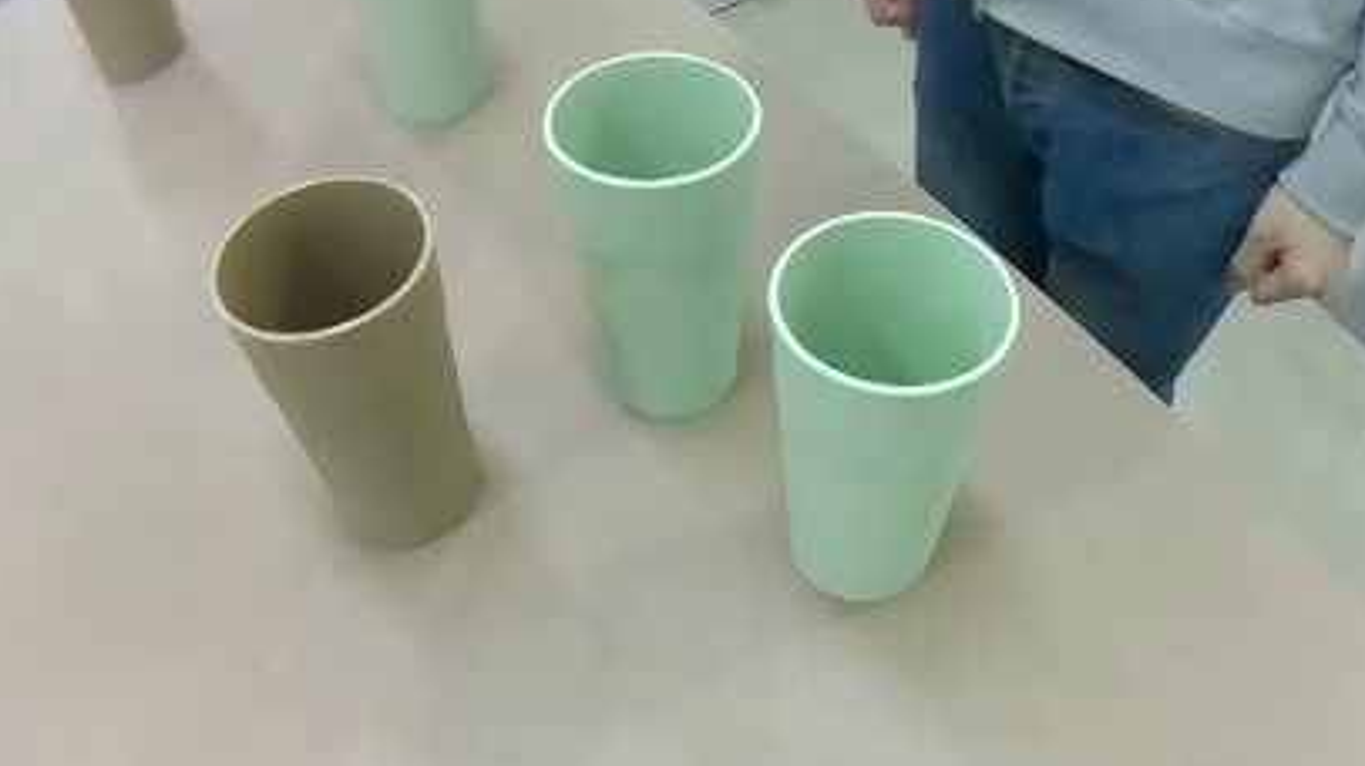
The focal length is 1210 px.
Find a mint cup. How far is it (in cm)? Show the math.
Position in the image: (895, 314)
Endpoints: (778, 406), (983, 406)
Size in the image = 983 - 778 = 205 px
Physical size ~ 7.4 cm
Distance = focal length * physical size / size in the image = 1210 * 7.4 / 205 = 43.7 cm
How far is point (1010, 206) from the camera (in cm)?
98.2
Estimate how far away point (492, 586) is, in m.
0.535
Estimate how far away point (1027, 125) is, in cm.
83.9
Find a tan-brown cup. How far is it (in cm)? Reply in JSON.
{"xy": [374, 448], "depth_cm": 47.2}
